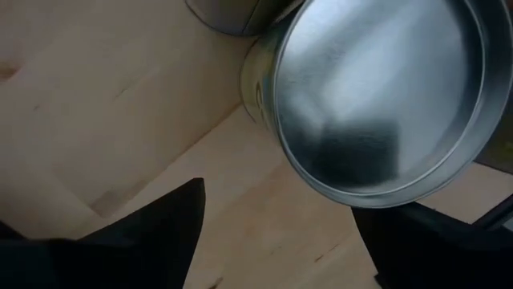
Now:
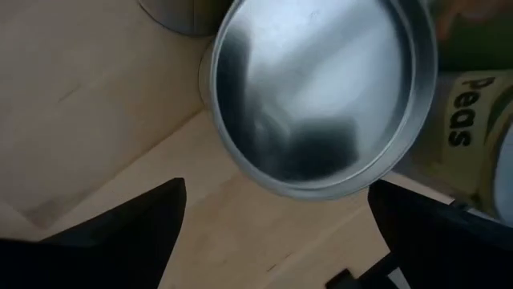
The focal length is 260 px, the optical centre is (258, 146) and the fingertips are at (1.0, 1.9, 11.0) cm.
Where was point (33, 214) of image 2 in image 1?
[97, 204]
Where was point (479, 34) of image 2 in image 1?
out of view
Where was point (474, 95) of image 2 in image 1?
out of view
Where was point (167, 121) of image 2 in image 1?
[211, 116]
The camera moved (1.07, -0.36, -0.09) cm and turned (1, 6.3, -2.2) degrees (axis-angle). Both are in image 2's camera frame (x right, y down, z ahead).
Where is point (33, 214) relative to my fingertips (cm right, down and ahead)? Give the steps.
Match in image 1: (97, 204)
Lens distortion: small
Without the rotation = (97, 204) rotated by (-1, -6.3, 2.2) degrees = (51, 206)
Disparity in x = 51 - 33 = 18 px
Pixels from centre = 51 - 258 = -207 px
Depth = (focal length * move right - pixels from centre * move ahead) / disparity = (260 * 1.07 - (-207) * (-0.09)) / 18 = (278.2 - 18.63) / 18 = 259.57 / 18 = 14.4 cm
Right of the camera = (x - centre x) * depth / focal length = (33 - 258) * 14.4 / 260 = -12.5 cm
Down from the camera = (y - centre y) * depth / focal length = (214 - 146) * 14.4 / 260 = 3.8 cm
Offset = (right, down, depth) - fingertips = (-12.5, 3.8, 14.4) - (1.0, 1.9, 11.0) = (-13.5, 1.9, 3.4) cm
Between the fingers? no
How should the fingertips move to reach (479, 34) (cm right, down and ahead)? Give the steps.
Match in image 1: out of view, so can't triangulate
Estimated depth ≈ 13.4 cm
Right of the camera ≈ 11.6 cm
Down from the camera ≈ -5.8 cm
Offset = (right, down, depth) - fingertips = (11.6, -5.8, 13.4) - (1.0, 1.9, 11.0) = (10.6, -7.7, 2.4) cm
Between the fingers? no
